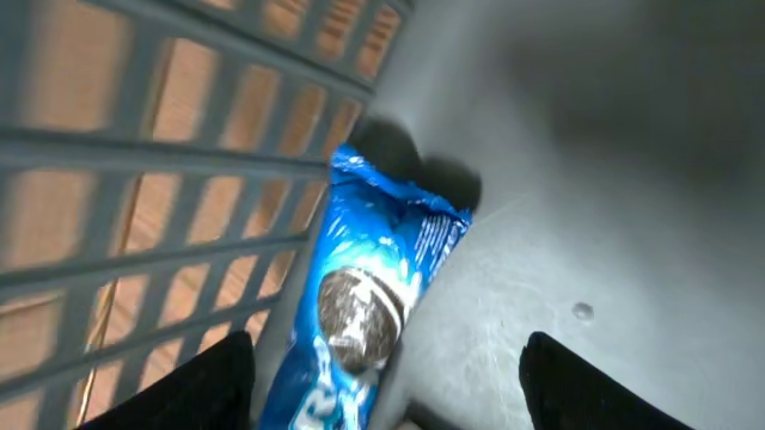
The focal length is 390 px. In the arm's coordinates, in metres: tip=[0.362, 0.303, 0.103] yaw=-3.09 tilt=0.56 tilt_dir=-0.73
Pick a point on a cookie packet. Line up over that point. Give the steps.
Cookie packet: pixel (357, 298)
Going straight down, the gripper lands at: (457, 281)
Offset right in the picture ≈ -0.034 m
Offset up in the picture ≈ -0.004 m
Picture right, in the arm's axes = (cos(yaw), sin(yaw)) = (cos(-3.09), sin(-3.09)) = (-0.999, -0.052)
Picture up, in the arm's axes = (-sin(yaw), cos(yaw)) = (0.052, -0.999)
Move = offset right × picture right + offset up × picture up = -0.034 × (-0.999, -0.052) + (-0.004) × (0.052, -0.999) = (0.034, 0.006) m
Goal = tip + move = (0.362, 0.303) + (0.034, 0.006) = (0.396, 0.309) m
Length of the move = √(0.034² + 0.006²) = 0.035 m
Lined up before moving (within 0.02 m)? 0.035 ≥ 0.02, so no
